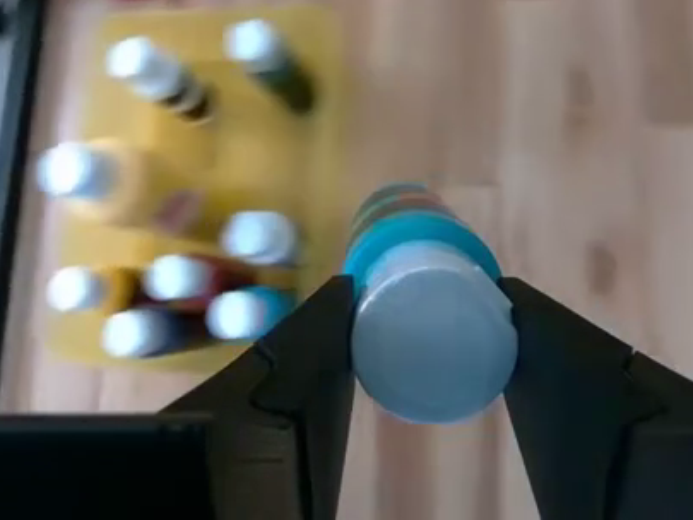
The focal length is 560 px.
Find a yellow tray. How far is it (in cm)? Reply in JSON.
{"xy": [319, 151], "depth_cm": 43.2}
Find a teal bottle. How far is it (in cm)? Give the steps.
Position in the image: (428, 315)
Edges: (355, 309), (505, 295)
Size in the image = sqrt((505 - 355)^2 + (309 - 295)^2) = 151 px
Real size: about 2.5 cm
Distance = focal length * real size / size in the image = 560 * 2.5 / 151 = 9.3 cm
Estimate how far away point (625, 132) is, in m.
0.388
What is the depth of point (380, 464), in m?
0.387
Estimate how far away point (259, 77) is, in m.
0.367
